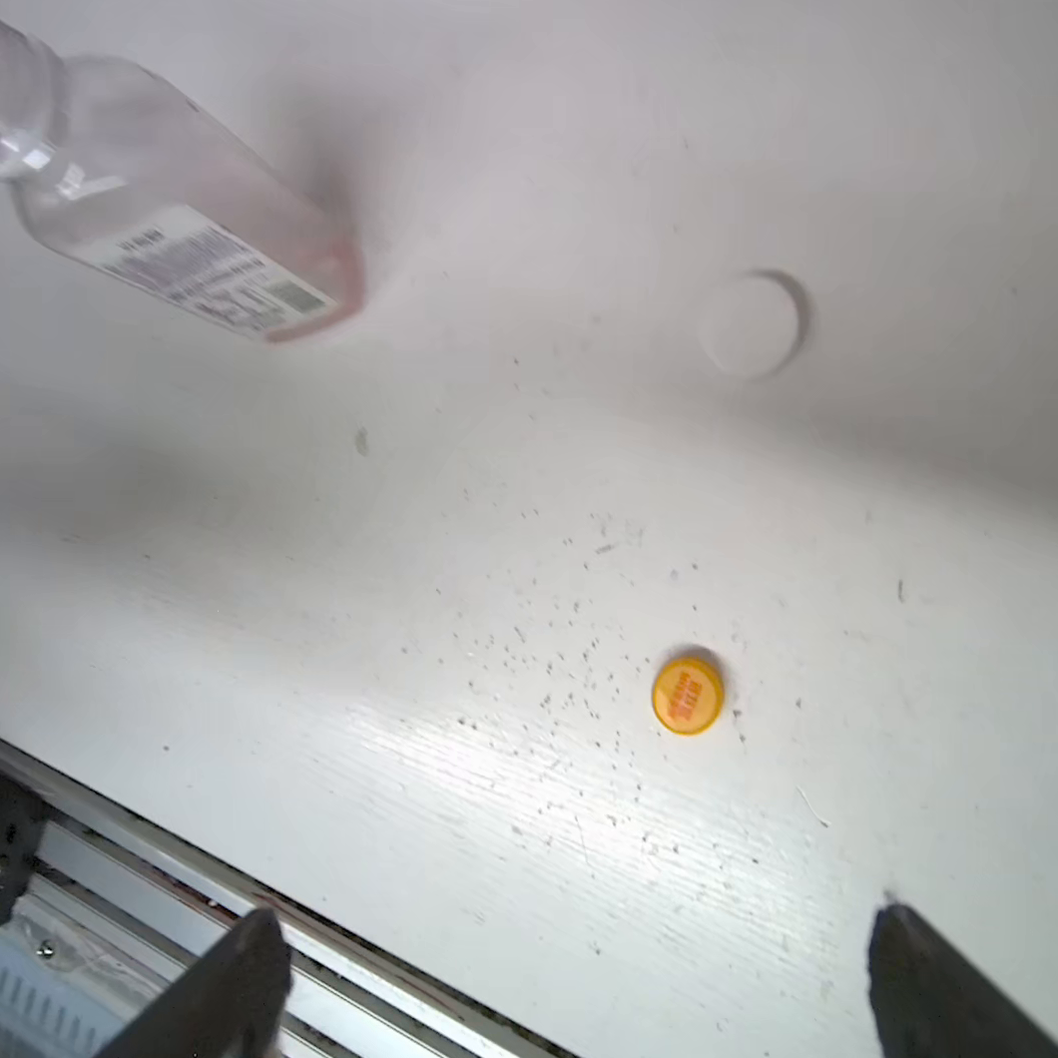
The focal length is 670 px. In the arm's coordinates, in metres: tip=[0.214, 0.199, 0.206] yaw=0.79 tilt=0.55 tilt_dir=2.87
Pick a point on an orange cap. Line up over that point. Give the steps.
Orange cap: pixel (687, 693)
Where the gripper would land: (716, 696)
Error right in the image: about -0.012 m
Error up in the image: about 0.001 m
Image right, in the arm's axes = (cos(yaw), sin(yaw)) = (cos(0.79), sin(0.79)) = (0.704, 0.710)
Image up, in the arm's axes = (-sin(yaw), cos(yaw)) = (-0.710, 0.704)
Move = error right * image right + error up * image up = -0.012 * (0.704, 0.710) + 0.001 * (-0.710, 0.704) = (-0.009, -0.008) m
New position = tip + move = (0.214, 0.199) + (-0.009, -0.008) = (0.205, 0.191) m
Length of the move = sqrt((-0.009)^2 + (-0.008)^2) = 0.012 m
Lined up before moving (within 0.02 m)? 0.012 < 0.02, so yes
